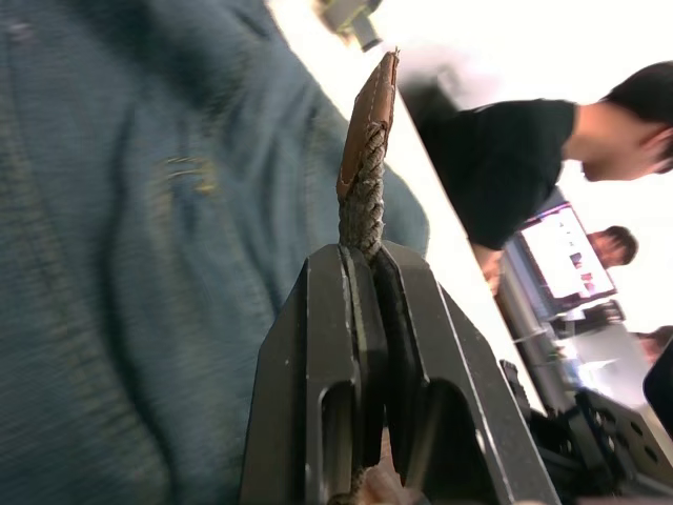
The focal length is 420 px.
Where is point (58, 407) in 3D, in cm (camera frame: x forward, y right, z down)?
(11.1, -7.4, 4.2)

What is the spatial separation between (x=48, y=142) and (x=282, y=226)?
114mm

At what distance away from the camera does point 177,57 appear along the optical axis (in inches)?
6.80

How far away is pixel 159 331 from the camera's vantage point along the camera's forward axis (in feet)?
0.465

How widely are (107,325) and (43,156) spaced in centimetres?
5.9

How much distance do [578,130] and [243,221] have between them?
0.912 meters

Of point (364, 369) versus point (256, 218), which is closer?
point (364, 369)

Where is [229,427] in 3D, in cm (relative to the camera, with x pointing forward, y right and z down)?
(14.5, -3.6, 6.2)

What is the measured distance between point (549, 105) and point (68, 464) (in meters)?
0.959

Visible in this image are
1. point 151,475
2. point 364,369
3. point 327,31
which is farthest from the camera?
point 327,31

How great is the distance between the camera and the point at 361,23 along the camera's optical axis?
0.526 metres

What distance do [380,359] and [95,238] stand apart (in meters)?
0.116

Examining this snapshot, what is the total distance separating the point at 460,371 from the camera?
5.8 centimetres

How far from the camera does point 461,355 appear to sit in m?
0.061

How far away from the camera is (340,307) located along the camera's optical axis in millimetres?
65

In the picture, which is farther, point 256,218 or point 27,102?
point 256,218

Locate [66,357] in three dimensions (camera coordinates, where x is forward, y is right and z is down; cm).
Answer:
(11.8, -7.6, 3.0)

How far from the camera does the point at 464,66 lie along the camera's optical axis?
882 mm

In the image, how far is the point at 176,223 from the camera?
0.162 meters

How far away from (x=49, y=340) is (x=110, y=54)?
108 mm

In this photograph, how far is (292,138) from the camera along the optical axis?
0.251 m

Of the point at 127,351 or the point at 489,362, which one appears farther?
the point at 127,351

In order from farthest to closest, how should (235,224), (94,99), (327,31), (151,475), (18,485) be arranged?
1. (327,31)
2. (235,224)
3. (94,99)
4. (151,475)
5. (18,485)
